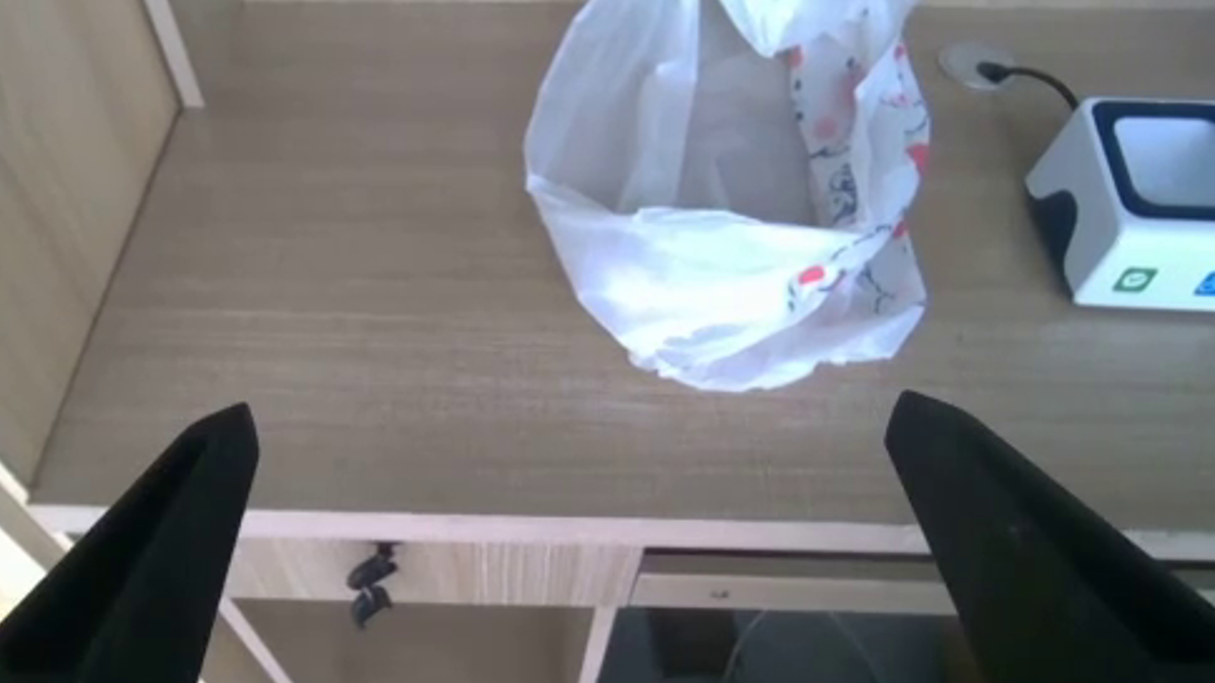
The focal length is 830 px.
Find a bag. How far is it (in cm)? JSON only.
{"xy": [729, 131], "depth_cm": 56.7}
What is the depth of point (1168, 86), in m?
0.624
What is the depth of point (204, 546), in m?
0.110
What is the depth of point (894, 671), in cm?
110.4
